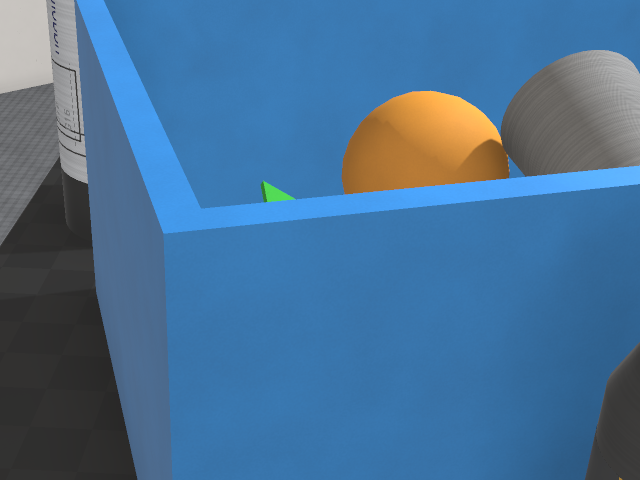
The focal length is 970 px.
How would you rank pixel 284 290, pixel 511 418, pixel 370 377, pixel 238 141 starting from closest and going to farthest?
pixel 284 290 → pixel 370 377 → pixel 511 418 → pixel 238 141

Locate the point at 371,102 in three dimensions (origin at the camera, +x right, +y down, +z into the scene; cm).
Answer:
(2.9, -7.6, 53.5)

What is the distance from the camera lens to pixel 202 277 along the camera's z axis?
0.867ft

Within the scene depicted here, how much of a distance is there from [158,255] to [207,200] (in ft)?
0.87

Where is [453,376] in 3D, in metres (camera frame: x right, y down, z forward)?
(0.043, 0.044, 0.310)

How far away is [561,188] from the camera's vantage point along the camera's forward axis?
29.1 centimetres

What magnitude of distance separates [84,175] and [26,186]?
78.59 inches

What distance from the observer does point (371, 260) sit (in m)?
0.28

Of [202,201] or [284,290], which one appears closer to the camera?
[284,290]

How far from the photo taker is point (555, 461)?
0.34 meters

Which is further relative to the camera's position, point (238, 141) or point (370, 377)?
point (238, 141)

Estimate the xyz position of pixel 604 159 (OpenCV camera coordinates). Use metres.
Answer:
(0.114, -0.032, 0.387)

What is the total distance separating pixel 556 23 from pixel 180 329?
359 mm

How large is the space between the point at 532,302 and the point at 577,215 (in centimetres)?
3.1

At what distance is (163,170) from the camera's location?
0.29m

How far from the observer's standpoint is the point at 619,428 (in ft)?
0.91

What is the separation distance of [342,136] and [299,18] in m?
0.07

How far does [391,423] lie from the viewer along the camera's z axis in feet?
1.02

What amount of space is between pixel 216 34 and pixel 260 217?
248mm

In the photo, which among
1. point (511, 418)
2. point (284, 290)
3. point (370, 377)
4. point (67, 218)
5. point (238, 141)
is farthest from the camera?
point (67, 218)

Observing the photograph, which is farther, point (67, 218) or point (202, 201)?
point (67, 218)

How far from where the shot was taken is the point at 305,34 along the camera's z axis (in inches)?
19.88

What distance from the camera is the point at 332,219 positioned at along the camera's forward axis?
10.57 inches
